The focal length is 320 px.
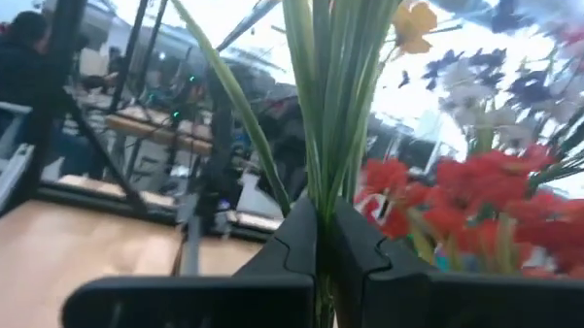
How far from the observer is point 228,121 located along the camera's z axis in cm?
75.1

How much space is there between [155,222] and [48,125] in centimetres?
28.7

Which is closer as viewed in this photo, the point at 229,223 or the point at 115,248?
the point at 115,248

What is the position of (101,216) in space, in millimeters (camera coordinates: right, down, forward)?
(-400, 111, 654)

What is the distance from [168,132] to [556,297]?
2.044 metres

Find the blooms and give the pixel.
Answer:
(413,19)

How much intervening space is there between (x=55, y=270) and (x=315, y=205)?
52.5 centimetres

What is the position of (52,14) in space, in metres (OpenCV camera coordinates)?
(-0.431, -0.271, 0.553)

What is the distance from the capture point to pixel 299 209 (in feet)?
0.297

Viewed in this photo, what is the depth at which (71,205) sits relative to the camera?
654 millimetres

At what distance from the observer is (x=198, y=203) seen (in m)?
0.749

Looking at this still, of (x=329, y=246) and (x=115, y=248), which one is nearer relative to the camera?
(x=329, y=246)

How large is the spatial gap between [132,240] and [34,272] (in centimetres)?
17.7

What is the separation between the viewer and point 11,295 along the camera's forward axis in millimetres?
386

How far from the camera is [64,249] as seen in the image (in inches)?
19.94

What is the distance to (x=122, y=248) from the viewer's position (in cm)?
56.9

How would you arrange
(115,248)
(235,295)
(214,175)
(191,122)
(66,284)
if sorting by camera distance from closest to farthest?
(235,295) < (66,284) < (115,248) < (214,175) < (191,122)

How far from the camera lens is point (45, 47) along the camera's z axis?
560 millimetres
